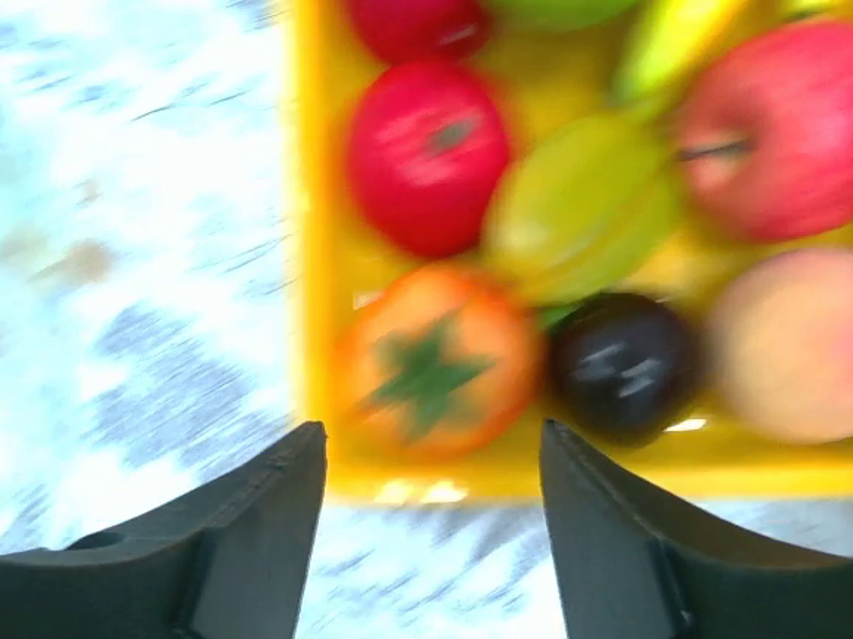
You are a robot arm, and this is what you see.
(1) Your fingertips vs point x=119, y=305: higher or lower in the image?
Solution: In the image, the fingertips appear lower than point x=119, y=305.
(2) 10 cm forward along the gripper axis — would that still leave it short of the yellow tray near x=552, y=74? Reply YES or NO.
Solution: YES
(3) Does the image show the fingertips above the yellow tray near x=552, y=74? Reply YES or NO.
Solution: NO.
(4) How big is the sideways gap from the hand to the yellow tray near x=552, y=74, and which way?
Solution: For the yellow tray near x=552, y=74: 5.4 cm to the right.
